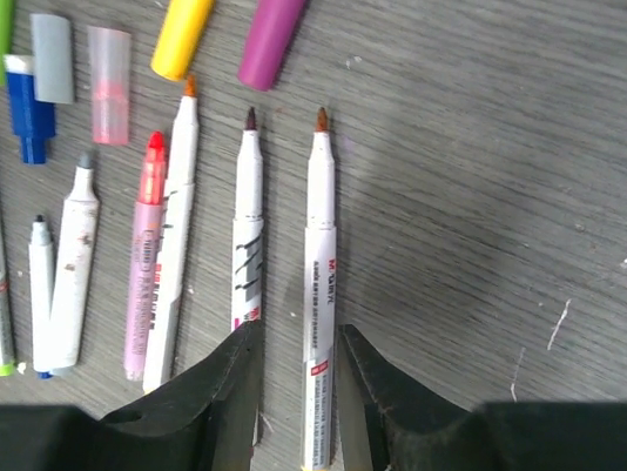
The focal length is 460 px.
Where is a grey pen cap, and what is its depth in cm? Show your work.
Pixel: (49, 31)
Edge pixels: (35, 59), (71, 57)
Size in the image = √((71 - 35)² + (59 - 57)²) = 36 px
True size ≈ 1.2 cm
Distance from the camera = focal length × true size / size in the image = 460 × 1.2 / 36 = 15.3 cm
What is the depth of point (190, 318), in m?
0.19
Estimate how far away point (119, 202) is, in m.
0.19
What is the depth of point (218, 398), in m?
0.08
